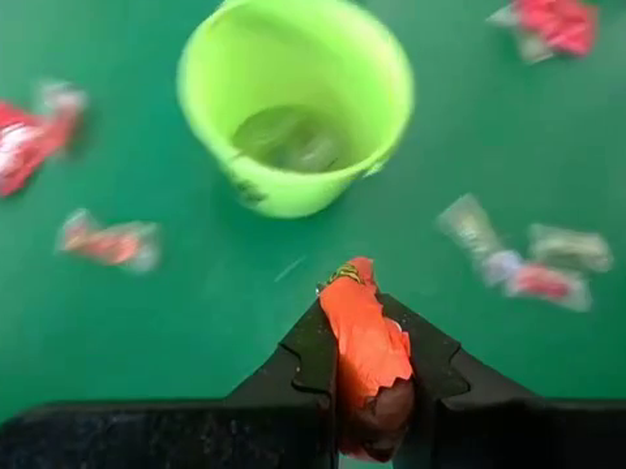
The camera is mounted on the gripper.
<question>What's the front-to-back distance from the desk seen at x=54, y=340 to the green cup seen at x=295, y=106, relative to the camera? Answer in centimetres. No need to be exact.</question>
<answer>8 centimeters.</answer>
<question>Give me the range from the camera to pixel x=221, y=215. Answer in centimetres. No need to be exact.</question>
<answer>36 centimeters.</answer>
<question>How far away does pixel x=344, y=370 sit from the point where this was shot? Answer in centimetres. No need to be exact.</question>
<answer>7 centimeters.</answer>
<question>Which one's nearer, pixel x=449, y=76 or pixel x=227, y=259?</question>
<answer>Pixel x=227, y=259.</answer>
<question>What's the camera depth reading for pixel x=449, y=95? Answer in centimetres. No need to be exact.</question>
<answer>43 centimeters.</answer>
<question>how far away is pixel x=82, y=242 from the camera in this shot
Answer in centimetres. No need to be exact.</question>
<answer>33 centimeters.</answer>
